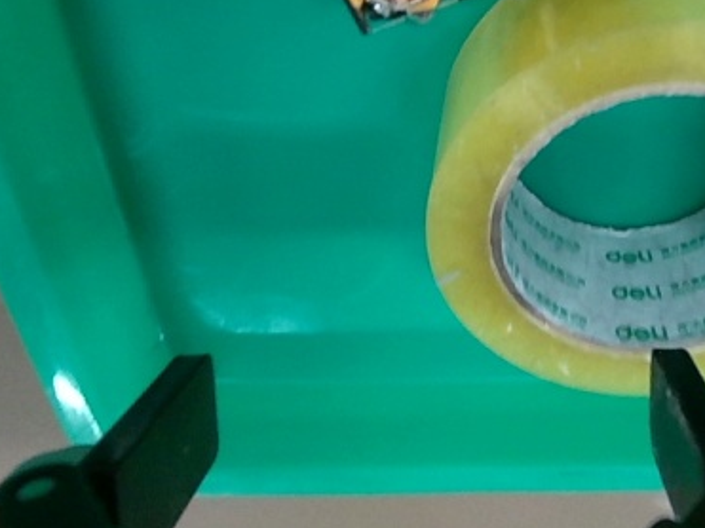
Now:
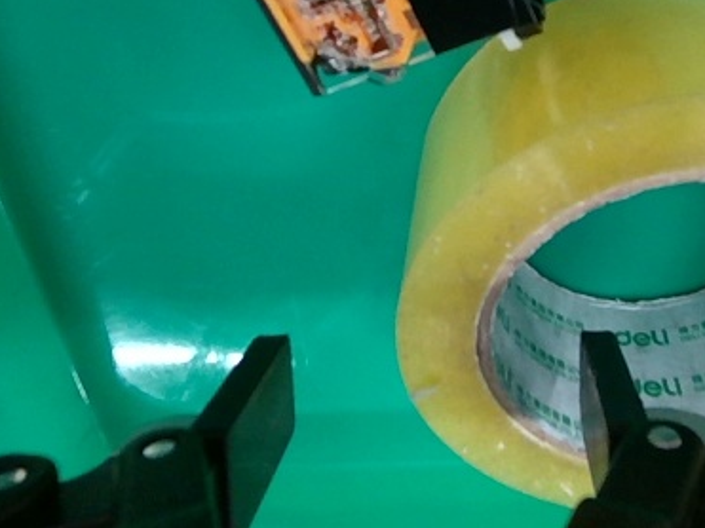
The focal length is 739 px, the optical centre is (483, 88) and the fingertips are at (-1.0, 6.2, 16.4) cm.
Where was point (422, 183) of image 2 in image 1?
[449, 112]
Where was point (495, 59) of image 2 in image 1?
[505, 10]
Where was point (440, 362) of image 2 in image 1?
[461, 250]
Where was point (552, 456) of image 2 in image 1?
[551, 338]
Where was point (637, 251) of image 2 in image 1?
[627, 183]
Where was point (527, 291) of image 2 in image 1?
[532, 214]
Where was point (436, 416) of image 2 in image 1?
[456, 300]
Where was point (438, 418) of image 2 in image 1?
[458, 302]
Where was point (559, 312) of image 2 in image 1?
[559, 234]
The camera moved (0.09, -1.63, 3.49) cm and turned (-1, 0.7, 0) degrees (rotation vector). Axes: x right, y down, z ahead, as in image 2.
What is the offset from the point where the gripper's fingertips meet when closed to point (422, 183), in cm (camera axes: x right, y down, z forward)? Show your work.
Match in image 1: (449, 112)
Lens distortion: small
Corrected for the turn = (449, 112) rotated by (1, -0.7, 0) degrees = (440, 99)
Shift in y = 99 - 183 = -84 px
Pixels from centre = 99 - 88 = 11 px
Depth = (focal length * move down - pixels from centre * move ahead) / shift = (739 * (-1.63) - 11 * 3.49) / (-84) = (-1204.57 - 38.39) / (-84) = -1242.96 / (-84) = 14.8 cm
Right of the camera = (x - centre x) * depth / focal length = (422 - 483) * 14.8 / 739 = -1.2 cm
Down from the camera = (y - centre y) * depth / focal length = (183 - 88) * 14.8 / 739 = 1.9 cm
From the fingertips = (right, down, depth) - fingertips = (-1.2, 1.9, 14.8) - (-1.0, 6.2, 16.4) = (-0.2, -4.3, -1.6) cm
Would the fingertips close on that exact spot? no
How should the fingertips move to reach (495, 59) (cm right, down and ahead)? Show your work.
Match in image 1: (505, 10)
Lens distortion: small
Corrected for the turn = (505, 10) rotated by (1, -0.7, 0) degrees = (496, -3)
Shift in y = -3 - 59 = -62 px
Pixels from centre = -3 - 88 = -91 px
Depth = (focal length * move down - pixels from centre * move ahead) / shift = (739 * (-1.63) - (-91) * 3.49) / (-62) = (-1204.57 - (-317.59)) / (-62) = -886.98 / (-62) = 14.3 cm
Right of the camera = (x - centre x) * depth / focal length = (495 - 483) * 14.3 / 739 = 0.2 cm
Down from the camera = (y - centre y) * depth / focal length = (59 - 88) * 14.3 / 739 = -0.6 cm
From the fingertips = (right, down, depth) - fingertips = (0.2, -0.6, 14.3) - (-1.0, 6.2, 16.4) = (1.2, -6.8, -2.1) cm
Would the fingertips close on that exact spot? no
